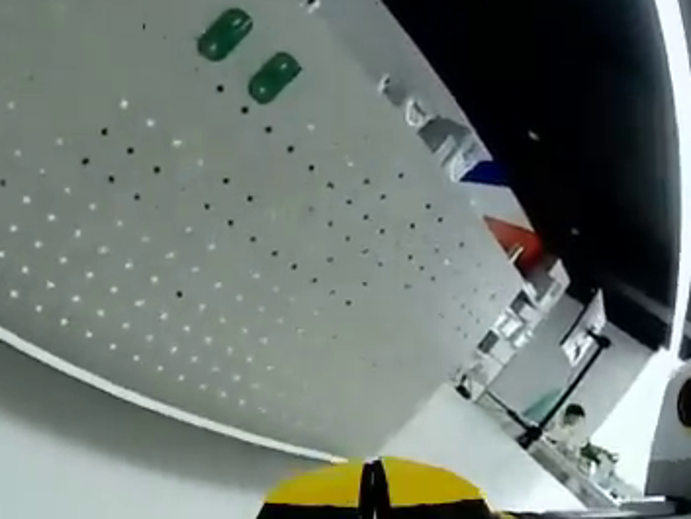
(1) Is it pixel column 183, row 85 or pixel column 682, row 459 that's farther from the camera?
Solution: Pixel column 183, row 85, I'd say.
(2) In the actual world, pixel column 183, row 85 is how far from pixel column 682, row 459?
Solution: Roughly 0.369 m in a straight line.
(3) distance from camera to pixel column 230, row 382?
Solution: Pixel column 230, row 382 sits about 0.400 m away.
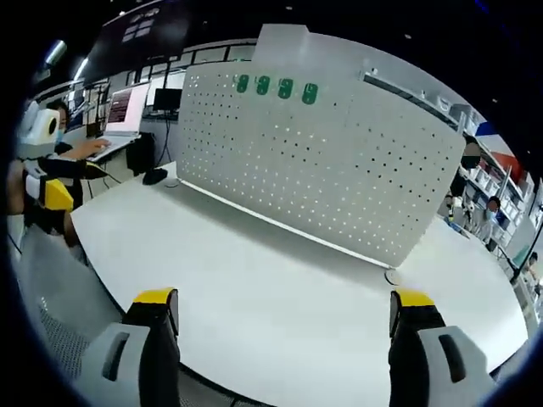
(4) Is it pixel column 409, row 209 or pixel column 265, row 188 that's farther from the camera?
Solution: Pixel column 265, row 188, I'd say.
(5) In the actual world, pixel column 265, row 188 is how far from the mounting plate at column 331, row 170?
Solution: Roughly 0.160 m in a straight line.
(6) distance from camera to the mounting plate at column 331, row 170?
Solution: The mounting plate at column 331, row 170 sits about 0.346 m away.
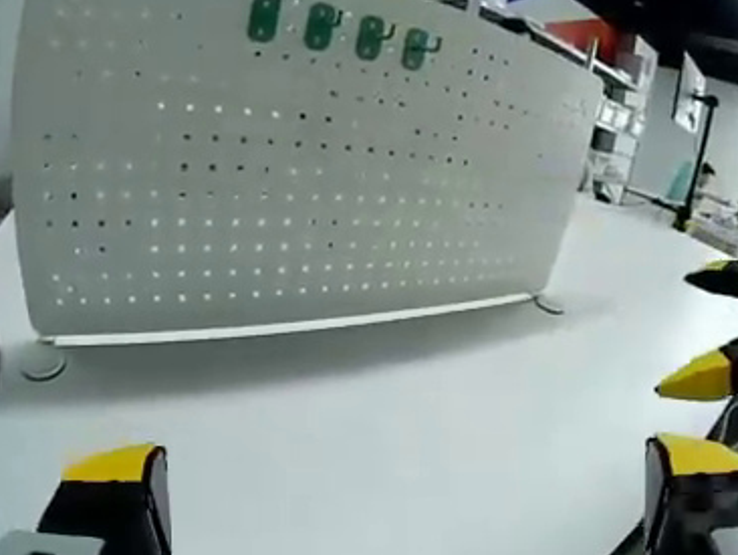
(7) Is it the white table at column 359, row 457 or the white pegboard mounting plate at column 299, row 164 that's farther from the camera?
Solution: The white pegboard mounting plate, I'd say.
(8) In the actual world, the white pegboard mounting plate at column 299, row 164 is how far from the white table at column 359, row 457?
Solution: Roughly 0.264 m in a straight line.
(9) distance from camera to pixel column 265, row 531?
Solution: Pixel column 265, row 531 sits about 0.245 m away.
